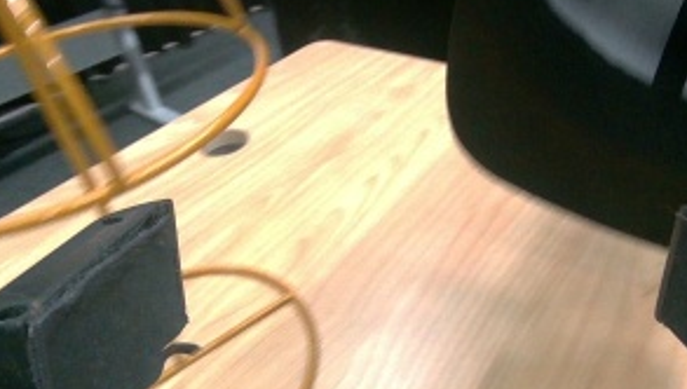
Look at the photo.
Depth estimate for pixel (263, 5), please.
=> 255.6 cm
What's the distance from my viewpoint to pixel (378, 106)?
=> 53.4 cm
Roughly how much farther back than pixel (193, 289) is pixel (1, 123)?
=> 161.5 cm
